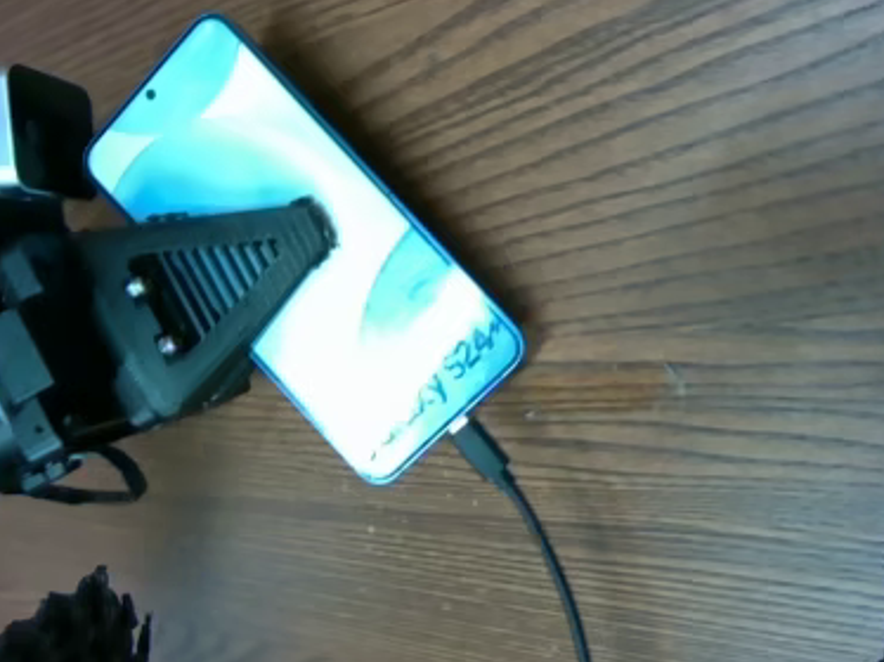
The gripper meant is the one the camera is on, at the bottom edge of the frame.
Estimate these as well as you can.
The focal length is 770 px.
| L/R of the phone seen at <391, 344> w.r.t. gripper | Left |
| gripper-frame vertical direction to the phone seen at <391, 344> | Down |
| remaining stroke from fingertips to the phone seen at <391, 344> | 0.17 meters |
